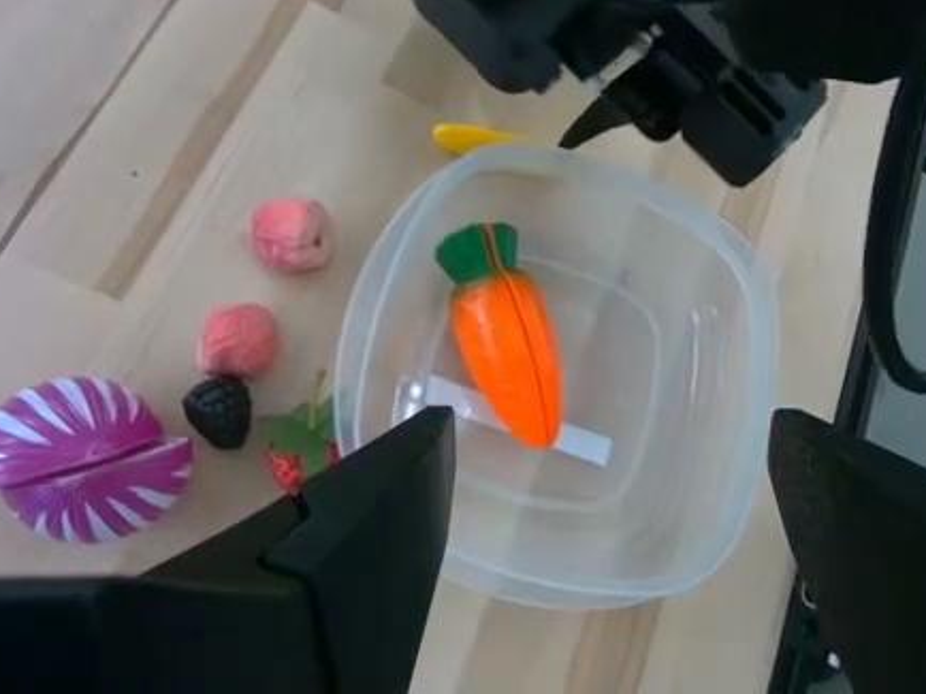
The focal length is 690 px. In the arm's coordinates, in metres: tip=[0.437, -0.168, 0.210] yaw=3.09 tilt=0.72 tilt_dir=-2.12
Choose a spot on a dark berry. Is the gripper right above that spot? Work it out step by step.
Dark berry: at (218, 411)
Going straight down, the gripper lands at: (396, 479)
Error right in the picture: about -0.068 m
Error up in the picture: about 0.023 m
Picture right, in the arm's axes = (cos(yaw), sin(yaw)) = (cos(3.09), sin(3.09)) = (-0.999, 0.052)
Picture up, in the arm's axes = (-sin(yaw), cos(yaw)) = (-0.052, -0.999)
Move = error right * picture right + error up * picture up = -0.068 * (-0.999, 0.052) + 0.023 * (-0.052, -0.999) = (0.067, -0.027) m
Target = tip + move = (0.437, -0.168) + (0.067, -0.027) = (0.504, -0.195) m
Distance to move = sqrt(0.067^2 + (-0.027)^2) = 0.072 m
Lined up (within 0.02 m)? 0.072 >= 0.02, so no
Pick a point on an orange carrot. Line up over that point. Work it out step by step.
Orange carrot: at (508, 349)
Going straight down, the gripper lands at: (396, 479)
Error right in the picture: about 0.032 m
Error up in the picture: about 0.048 m
Picture right, in the arm's axes = (cos(yaw), sin(yaw)) = (cos(3.09), sin(3.09)) = (-0.999, 0.052)
Picture up, in the arm's axes = (-sin(yaw), cos(yaw)) = (-0.052, -0.999)
Move = error right * picture right + error up * picture up = 0.032 * (-0.999, 0.052) + 0.048 * (-0.052, -0.999) = (-0.034, -0.046) m
Target = tip + move = (0.437, -0.168) + (-0.034, -0.046) = (0.403, -0.214) m
Distance to move = sqrt((-0.034)^2 + (-0.046)^2) = 0.057 m
Lined up to begin with (within 0.02 m)? 0.057 >= 0.02, so no
